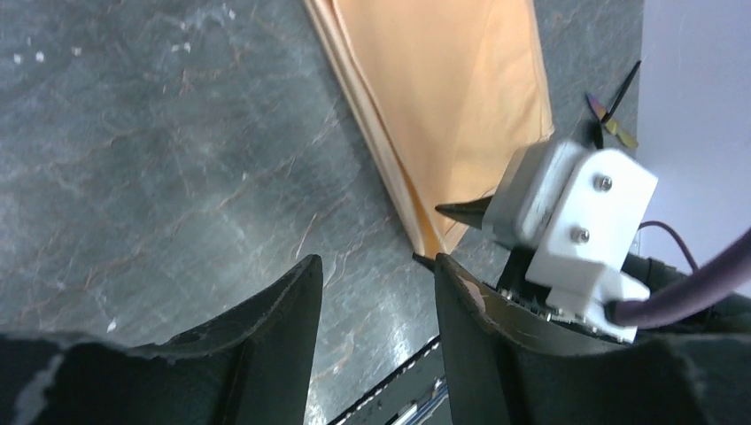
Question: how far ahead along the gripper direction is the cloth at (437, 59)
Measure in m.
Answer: 0.215 meters

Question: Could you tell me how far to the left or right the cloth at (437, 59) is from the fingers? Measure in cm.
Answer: right by 4.9 centimeters

